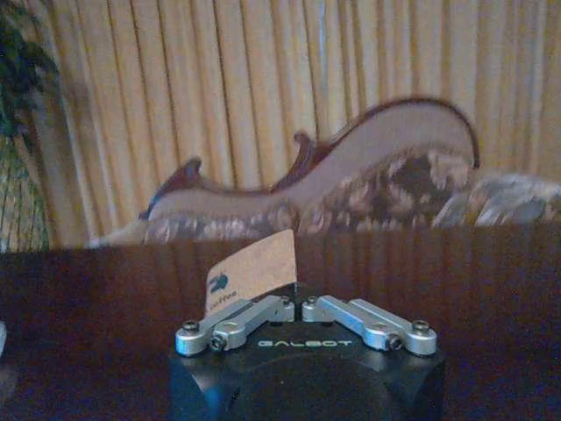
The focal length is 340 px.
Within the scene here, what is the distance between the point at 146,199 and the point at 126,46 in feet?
3.240

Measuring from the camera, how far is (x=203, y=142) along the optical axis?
2.231m

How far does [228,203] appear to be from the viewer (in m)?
1.671

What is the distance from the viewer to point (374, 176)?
138.9cm

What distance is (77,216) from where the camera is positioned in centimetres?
245.0

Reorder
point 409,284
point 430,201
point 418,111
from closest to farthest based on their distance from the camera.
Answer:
1. point 409,284
2. point 430,201
3. point 418,111

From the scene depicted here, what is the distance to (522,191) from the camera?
91.9 centimetres

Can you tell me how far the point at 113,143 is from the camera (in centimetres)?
231.3

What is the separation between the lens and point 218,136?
7.245 feet

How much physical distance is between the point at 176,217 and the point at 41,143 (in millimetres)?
1524

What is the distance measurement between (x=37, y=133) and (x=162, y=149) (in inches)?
35.47

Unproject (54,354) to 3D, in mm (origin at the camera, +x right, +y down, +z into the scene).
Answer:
(-183, 117, 279)

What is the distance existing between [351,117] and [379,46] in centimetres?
43.4

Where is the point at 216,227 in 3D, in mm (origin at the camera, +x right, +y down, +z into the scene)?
(-272, 68, 1528)

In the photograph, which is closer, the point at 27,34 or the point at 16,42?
the point at 16,42

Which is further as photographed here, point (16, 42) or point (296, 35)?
point (296, 35)

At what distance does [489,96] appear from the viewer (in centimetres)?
198.7
